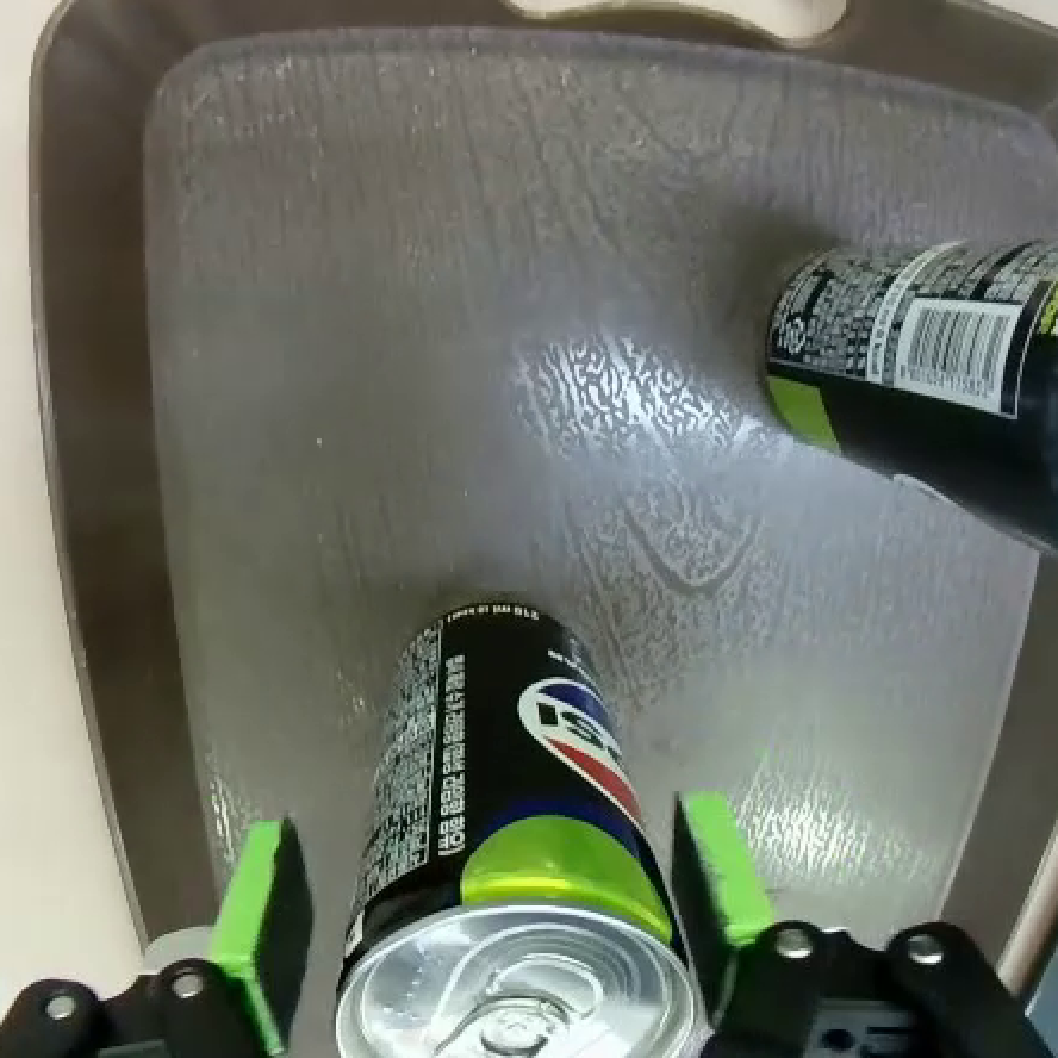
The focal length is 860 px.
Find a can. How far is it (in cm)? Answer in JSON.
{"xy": [515, 987], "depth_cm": 11.1}
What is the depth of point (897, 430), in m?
0.134
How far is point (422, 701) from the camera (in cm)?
17.3
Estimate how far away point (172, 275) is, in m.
0.182
